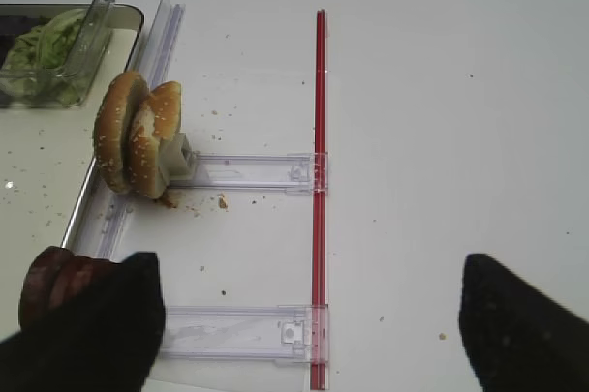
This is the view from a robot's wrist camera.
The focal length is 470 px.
As shown by the wrist cam, the gripper reaches the red strip in aim by moving down.
In the left-right direction, the red strip is displaced from the claw by 0.004 meters to the right.
Counting only the direction the gripper points, the red strip is ahead of the jaw tips by 0.142 meters.
